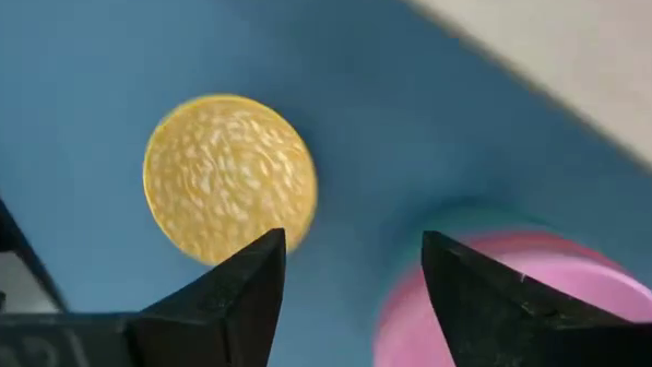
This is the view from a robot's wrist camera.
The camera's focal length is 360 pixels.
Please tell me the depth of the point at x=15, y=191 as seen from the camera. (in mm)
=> Around 316 mm
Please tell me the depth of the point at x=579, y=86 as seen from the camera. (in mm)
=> Around 222 mm
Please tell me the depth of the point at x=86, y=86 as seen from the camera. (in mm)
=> Around 287 mm
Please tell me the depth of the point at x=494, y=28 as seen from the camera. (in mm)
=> Around 219 mm
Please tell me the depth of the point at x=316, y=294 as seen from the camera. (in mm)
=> Around 294 mm
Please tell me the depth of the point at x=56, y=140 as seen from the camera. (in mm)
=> Around 301 mm
